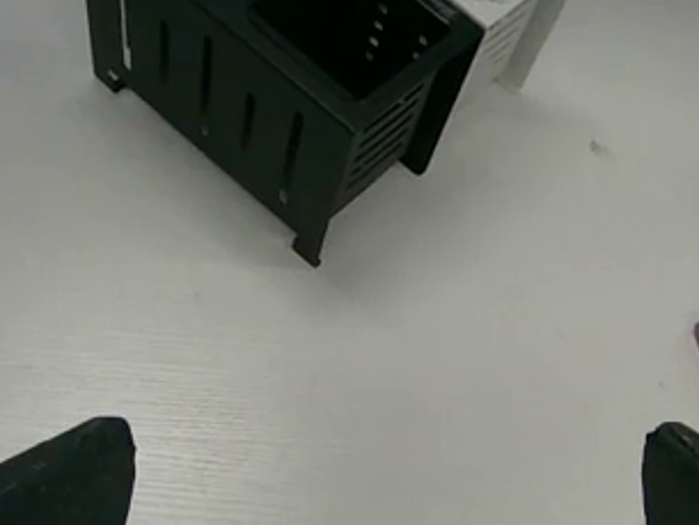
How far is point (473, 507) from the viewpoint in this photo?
1.566 feet

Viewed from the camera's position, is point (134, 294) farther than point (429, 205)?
No

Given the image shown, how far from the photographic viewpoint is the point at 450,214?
0.572 meters

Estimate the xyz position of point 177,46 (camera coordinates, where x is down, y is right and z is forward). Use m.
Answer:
(-0.110, -0.088, 0.478)

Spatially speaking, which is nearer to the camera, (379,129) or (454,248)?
(379,129)

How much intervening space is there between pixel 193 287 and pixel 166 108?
103 millimetres

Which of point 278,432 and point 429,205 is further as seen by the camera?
point 429,205

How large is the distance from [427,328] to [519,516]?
0.397 ft

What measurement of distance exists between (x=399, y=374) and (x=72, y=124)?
24.7cm

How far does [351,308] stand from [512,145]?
173 mm

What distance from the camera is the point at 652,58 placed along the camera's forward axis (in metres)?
0.675

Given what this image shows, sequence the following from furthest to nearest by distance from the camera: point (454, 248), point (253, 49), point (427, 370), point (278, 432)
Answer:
1. point (454, 248)
2. point (427, 370)
3. point (278, 432)
4. point (253, 49)

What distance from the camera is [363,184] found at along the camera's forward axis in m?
0.535

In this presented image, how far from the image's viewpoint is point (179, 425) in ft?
1.558

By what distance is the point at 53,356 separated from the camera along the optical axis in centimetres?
48.2

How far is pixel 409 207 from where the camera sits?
569mm

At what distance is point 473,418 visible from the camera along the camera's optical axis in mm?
504

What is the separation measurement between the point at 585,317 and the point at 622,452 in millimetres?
88

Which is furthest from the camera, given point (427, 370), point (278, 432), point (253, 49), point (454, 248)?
point (454, 248)

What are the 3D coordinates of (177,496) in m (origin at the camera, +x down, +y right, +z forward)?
(0.119, -0.087, 0.456)

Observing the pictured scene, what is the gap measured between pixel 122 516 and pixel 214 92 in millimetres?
360

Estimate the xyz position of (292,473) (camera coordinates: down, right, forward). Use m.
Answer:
(0.112, -0.030, 0.471)

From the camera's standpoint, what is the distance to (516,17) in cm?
53.5
